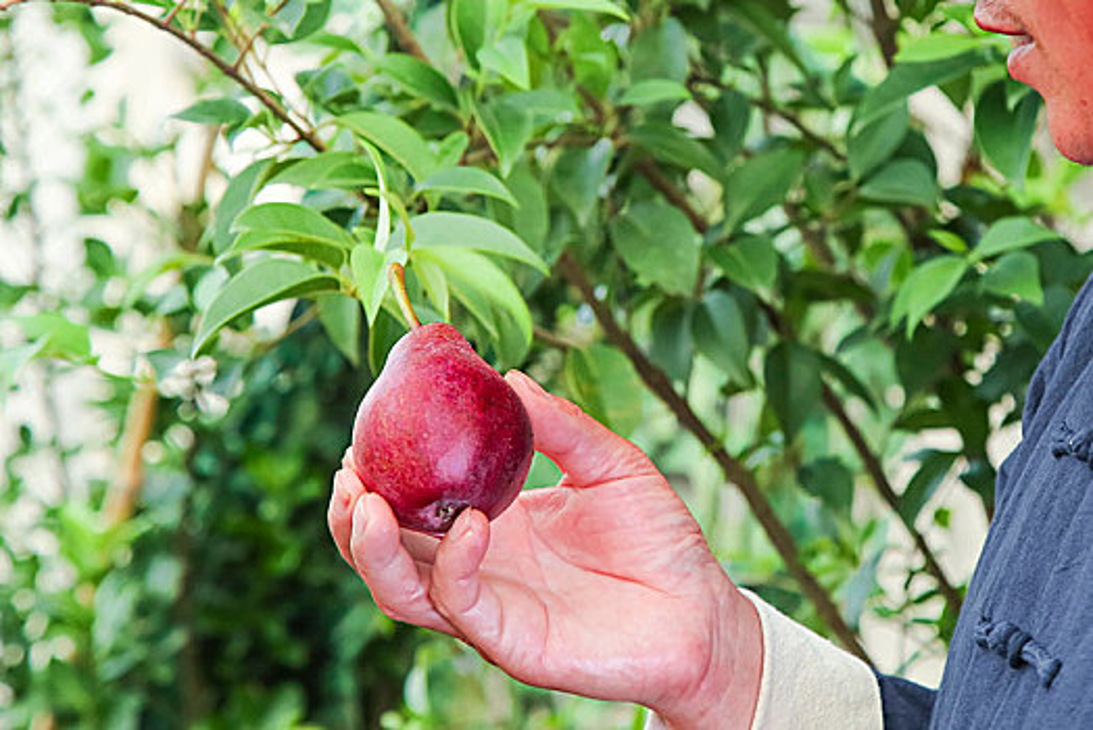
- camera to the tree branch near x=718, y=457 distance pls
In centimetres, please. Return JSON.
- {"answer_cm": 104.1}
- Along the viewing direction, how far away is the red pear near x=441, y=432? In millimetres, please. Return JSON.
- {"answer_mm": 724}
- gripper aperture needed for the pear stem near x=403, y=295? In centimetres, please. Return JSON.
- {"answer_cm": 0.4}
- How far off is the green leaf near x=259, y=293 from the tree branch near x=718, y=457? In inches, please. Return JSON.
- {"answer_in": 12.7}
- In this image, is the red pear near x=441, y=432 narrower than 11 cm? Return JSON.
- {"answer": true}
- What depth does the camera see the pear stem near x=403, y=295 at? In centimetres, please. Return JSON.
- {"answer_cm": 73.2}
